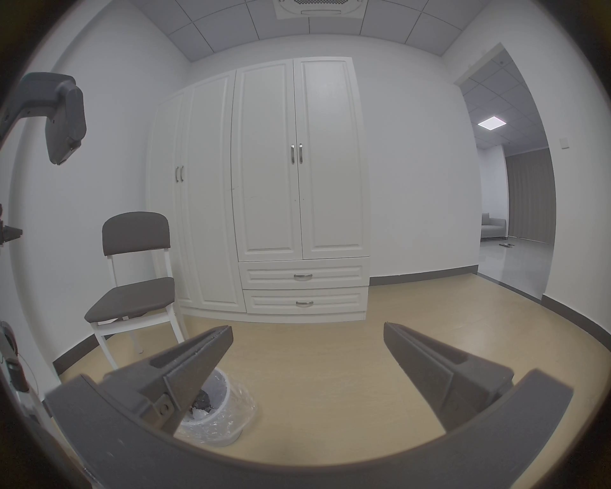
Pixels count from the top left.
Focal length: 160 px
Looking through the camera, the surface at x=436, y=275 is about 149 centimetres away.
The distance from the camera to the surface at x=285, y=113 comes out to 81 centimetres.
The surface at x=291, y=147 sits 85 centimetres from the camera.
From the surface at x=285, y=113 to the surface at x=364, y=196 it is 67 centimetres.
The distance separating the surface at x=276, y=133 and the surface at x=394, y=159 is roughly 113 centimetres.
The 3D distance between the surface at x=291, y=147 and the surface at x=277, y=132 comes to 13 centimetres.
